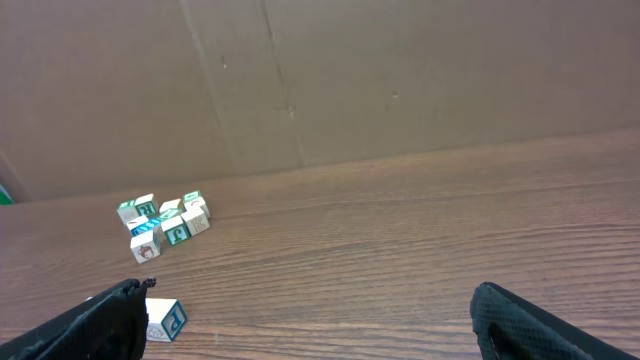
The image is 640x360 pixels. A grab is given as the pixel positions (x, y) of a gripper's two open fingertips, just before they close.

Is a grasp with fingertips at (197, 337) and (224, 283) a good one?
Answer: No

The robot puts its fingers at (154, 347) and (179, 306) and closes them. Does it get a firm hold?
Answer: Yes

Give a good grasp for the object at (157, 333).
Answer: [[149, 357], [187, 298]]

